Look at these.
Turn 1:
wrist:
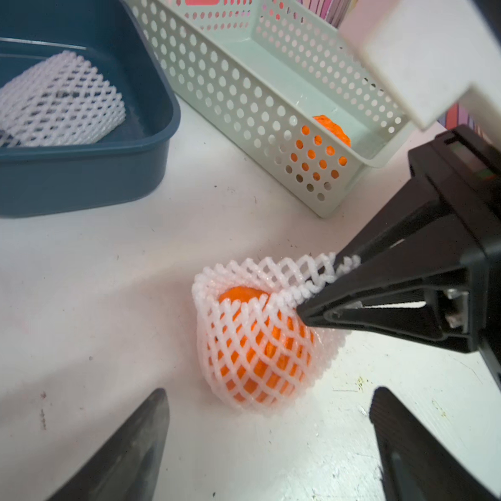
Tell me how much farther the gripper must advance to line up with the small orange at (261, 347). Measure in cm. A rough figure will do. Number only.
4
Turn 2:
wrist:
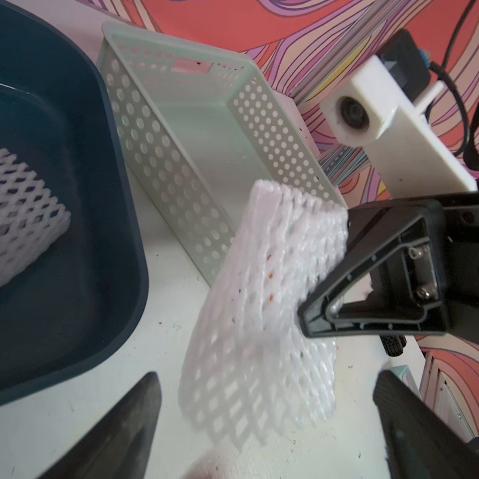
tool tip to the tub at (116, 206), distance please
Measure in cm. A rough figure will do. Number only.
17
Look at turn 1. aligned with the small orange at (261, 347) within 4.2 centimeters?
Yes
